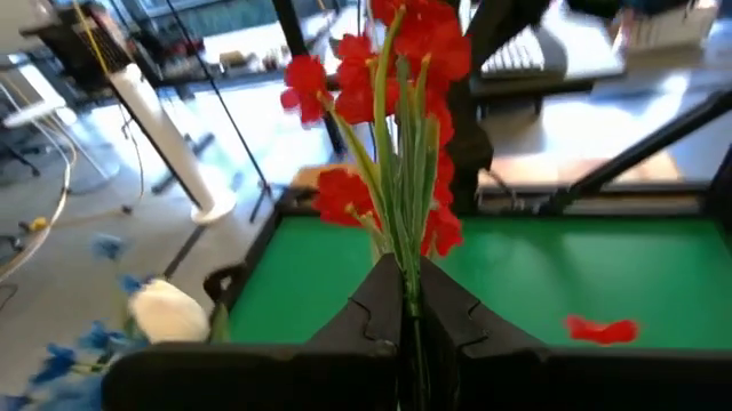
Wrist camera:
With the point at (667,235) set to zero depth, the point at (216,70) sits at 153 centimetres.
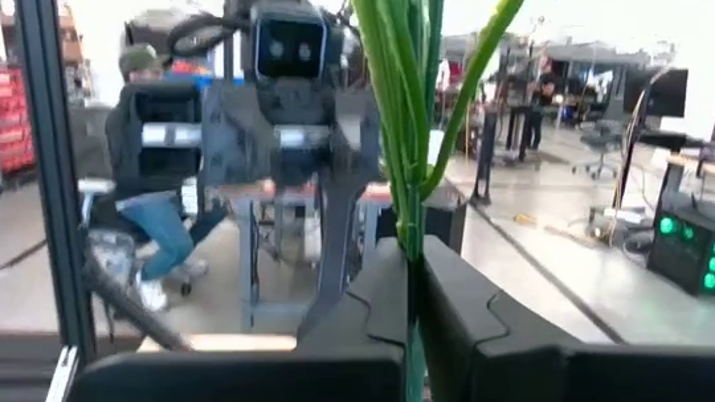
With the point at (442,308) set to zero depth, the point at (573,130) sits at 525 centimetres.
